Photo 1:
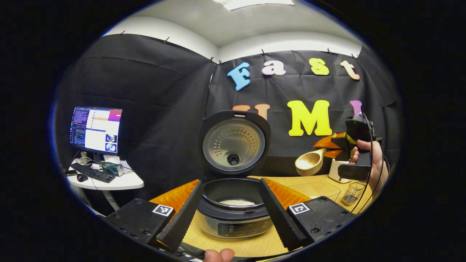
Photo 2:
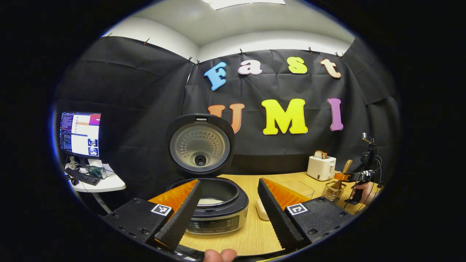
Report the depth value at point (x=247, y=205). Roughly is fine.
8 inches

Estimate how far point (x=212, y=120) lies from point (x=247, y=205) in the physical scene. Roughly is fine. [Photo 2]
10 inches

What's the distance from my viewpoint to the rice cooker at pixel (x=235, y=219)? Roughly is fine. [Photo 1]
6 inches

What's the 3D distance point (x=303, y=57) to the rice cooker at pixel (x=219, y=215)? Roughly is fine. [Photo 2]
52 inches

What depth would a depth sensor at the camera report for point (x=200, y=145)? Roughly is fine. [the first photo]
12 inches

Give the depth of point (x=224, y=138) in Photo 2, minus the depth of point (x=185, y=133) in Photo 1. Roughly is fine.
-23 inches

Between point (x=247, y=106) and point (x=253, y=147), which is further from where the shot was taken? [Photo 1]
point (x=247, y=106)

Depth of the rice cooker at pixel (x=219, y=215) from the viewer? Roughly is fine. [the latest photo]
7 inches

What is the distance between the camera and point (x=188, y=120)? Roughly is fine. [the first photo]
38 inches

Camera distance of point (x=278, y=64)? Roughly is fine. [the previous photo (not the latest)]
33 inches

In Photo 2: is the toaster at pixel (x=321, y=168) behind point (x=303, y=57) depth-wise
no

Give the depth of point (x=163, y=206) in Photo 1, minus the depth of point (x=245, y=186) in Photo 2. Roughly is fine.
-21 inches

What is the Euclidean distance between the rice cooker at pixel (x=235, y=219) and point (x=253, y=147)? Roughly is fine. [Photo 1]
10 inches

